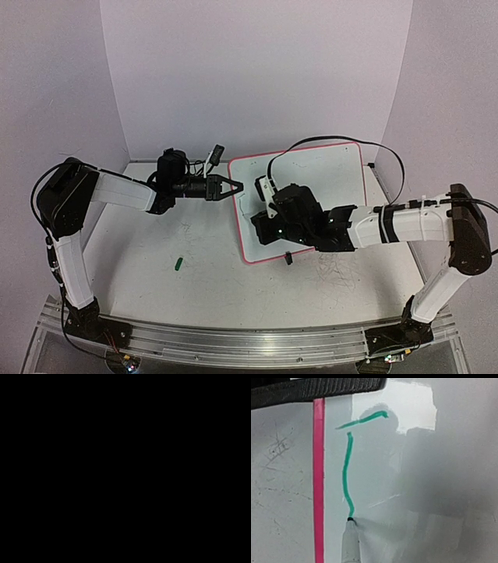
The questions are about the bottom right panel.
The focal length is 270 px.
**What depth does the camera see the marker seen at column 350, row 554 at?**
121 mm

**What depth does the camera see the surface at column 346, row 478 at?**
126 mm

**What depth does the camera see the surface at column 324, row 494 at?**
132 mm

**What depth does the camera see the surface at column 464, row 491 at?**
115 mm

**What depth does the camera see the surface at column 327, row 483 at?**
129 mm

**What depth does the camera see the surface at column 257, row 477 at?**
329 mm

